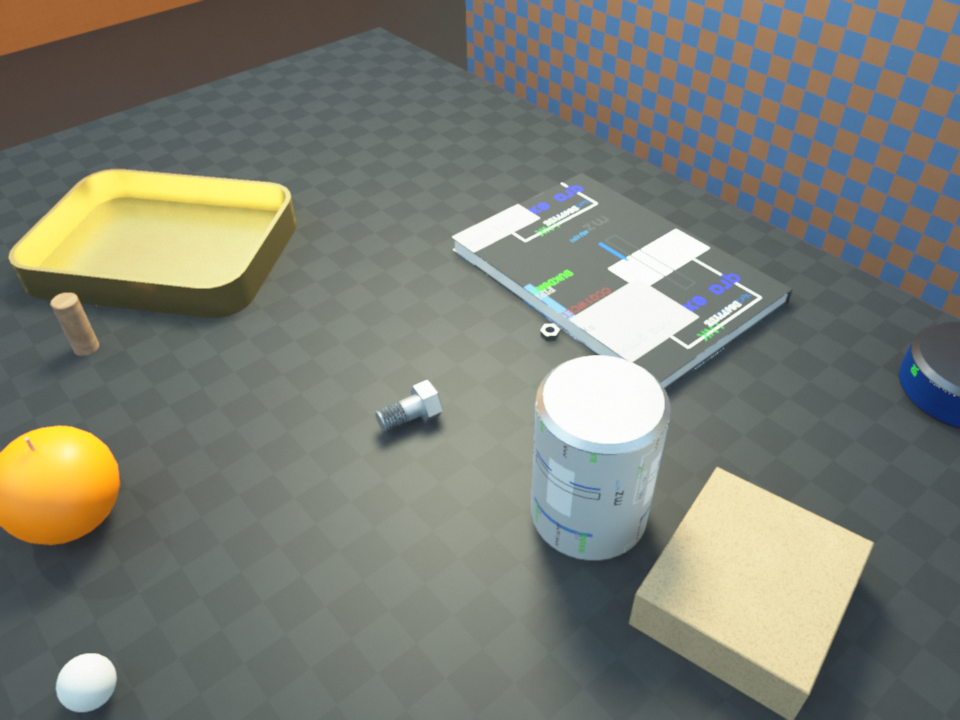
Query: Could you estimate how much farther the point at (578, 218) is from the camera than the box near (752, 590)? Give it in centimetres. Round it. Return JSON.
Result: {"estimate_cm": 30}
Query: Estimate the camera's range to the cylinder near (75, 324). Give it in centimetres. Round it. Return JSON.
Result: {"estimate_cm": 61}
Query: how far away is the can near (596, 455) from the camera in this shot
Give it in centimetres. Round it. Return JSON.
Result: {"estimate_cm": 42}
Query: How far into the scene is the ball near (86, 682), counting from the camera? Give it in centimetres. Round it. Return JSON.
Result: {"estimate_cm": 42}
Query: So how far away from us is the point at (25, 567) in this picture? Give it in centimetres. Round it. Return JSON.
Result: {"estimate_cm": 50}
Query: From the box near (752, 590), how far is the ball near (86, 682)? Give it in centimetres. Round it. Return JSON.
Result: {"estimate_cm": 36}
